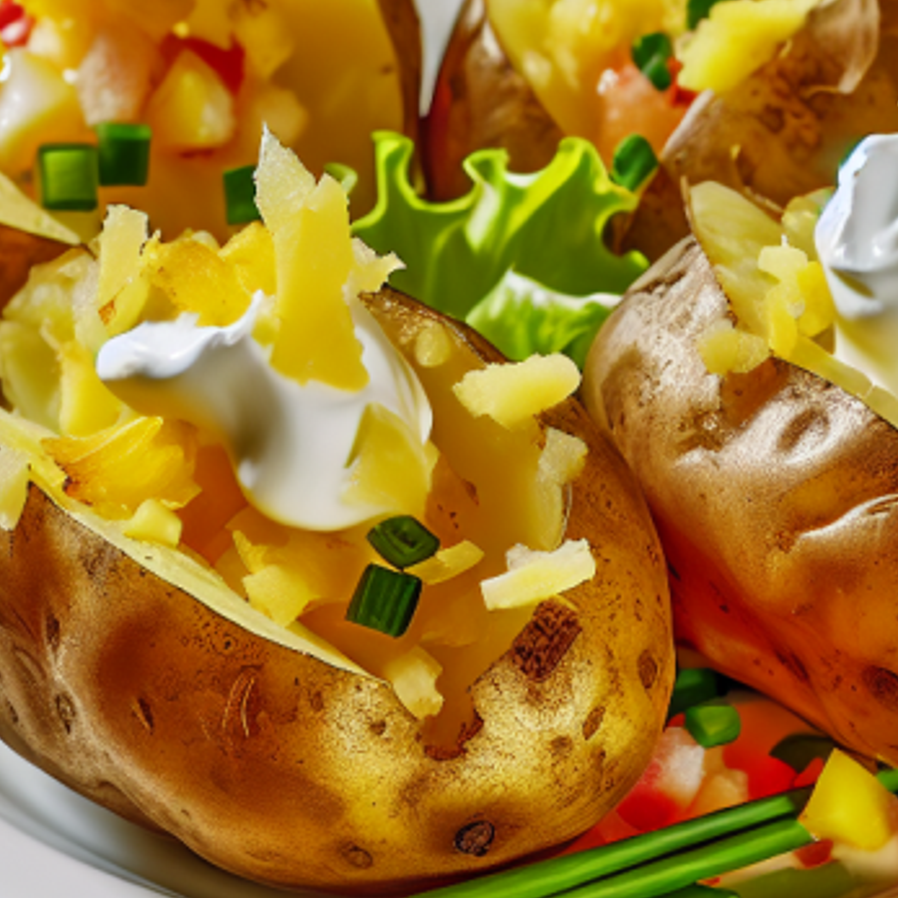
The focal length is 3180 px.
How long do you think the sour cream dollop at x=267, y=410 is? My estimate is 4.0 centimetres.
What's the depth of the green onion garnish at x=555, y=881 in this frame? Maybe 39.1 centimetres.
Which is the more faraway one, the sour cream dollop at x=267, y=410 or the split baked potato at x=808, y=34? The split baked potato sits farther back.
